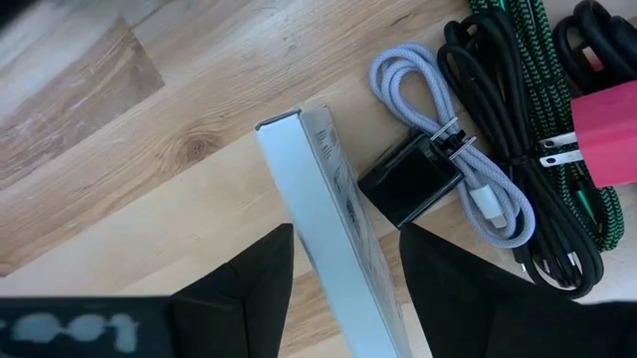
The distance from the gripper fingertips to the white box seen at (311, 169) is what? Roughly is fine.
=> approximately 3 centimetres
